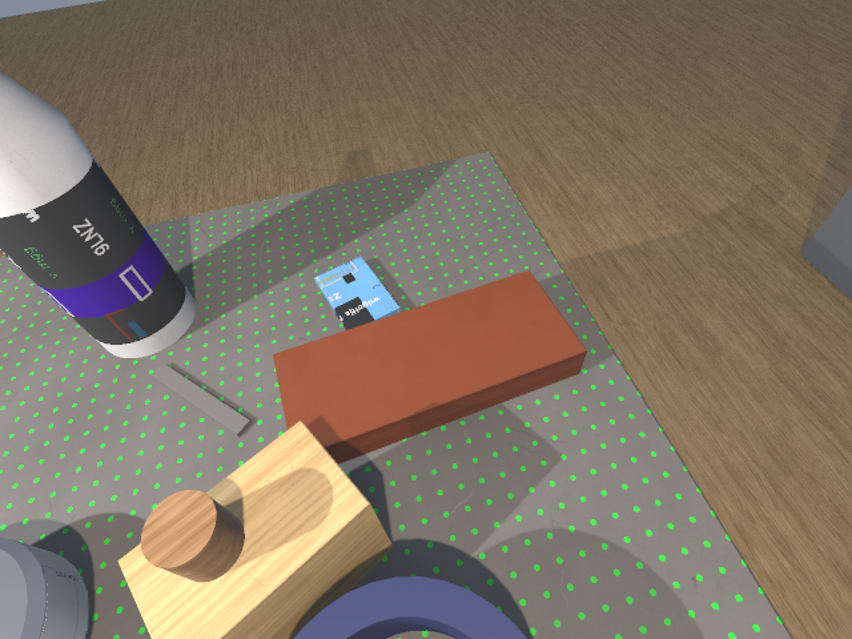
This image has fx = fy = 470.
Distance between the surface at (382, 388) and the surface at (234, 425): 8.7 centimetres
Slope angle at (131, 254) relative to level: 90 deg
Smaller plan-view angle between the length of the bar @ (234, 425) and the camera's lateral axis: 32 deg
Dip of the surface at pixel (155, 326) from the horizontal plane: 90 deg
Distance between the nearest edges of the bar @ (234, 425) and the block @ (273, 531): 5.6 centimetres
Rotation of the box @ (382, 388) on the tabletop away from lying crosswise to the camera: 20 deg
